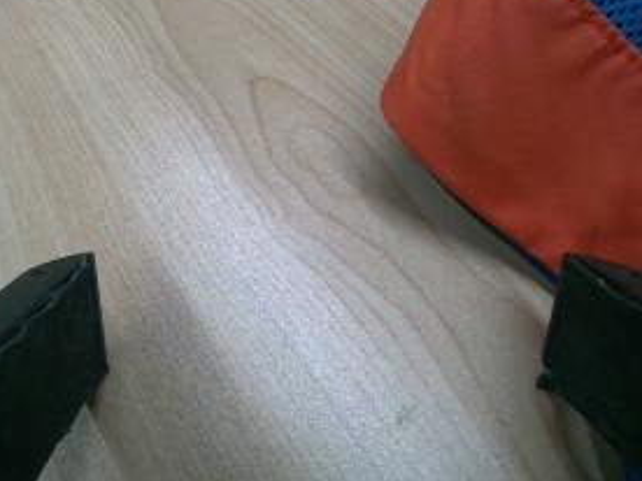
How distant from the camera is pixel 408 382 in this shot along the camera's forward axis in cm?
9.8

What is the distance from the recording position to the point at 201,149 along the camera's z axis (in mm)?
121

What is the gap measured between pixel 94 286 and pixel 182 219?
33mm

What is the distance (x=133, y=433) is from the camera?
90 millimetres

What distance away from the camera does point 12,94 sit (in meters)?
0.126

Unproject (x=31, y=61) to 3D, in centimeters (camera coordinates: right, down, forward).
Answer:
(-7.9, -4.9, 13.2)

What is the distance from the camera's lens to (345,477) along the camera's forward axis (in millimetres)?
89

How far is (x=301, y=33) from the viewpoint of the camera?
0.142 meters

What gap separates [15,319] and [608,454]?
10.1 centimetres

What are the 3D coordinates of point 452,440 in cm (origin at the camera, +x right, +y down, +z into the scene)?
(2.4, 3.6, 9.3)

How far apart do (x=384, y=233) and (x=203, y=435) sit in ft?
0.184

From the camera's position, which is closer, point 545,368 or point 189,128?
point 545,368

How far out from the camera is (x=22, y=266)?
0.341 ft

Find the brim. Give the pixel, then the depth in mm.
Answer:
(589,140), 93 mm

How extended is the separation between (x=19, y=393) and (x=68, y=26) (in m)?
0.117

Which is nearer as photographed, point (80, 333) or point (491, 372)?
point (80, 333)

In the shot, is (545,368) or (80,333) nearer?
(80,333)

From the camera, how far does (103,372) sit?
9.3 centimetres
